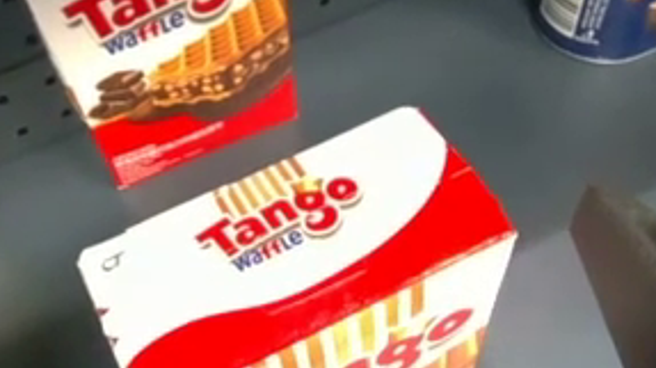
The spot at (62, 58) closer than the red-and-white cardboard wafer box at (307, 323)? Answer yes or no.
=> No.
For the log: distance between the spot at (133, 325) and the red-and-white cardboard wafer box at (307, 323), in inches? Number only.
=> 1.6
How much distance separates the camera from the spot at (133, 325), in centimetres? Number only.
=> 16.8
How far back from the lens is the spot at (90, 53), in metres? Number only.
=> 0.298
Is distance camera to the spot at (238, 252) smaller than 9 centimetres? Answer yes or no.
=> No.
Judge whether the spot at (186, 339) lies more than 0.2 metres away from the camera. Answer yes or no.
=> No.
